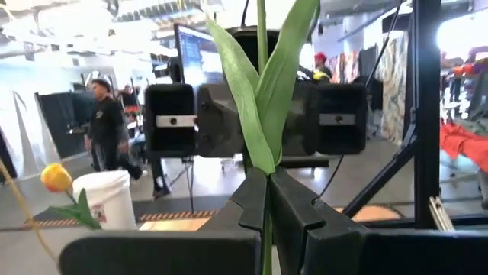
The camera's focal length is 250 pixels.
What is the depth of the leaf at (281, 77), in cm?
10.7
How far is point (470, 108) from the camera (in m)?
2.324
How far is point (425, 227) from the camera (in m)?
0.519
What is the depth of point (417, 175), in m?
0.503
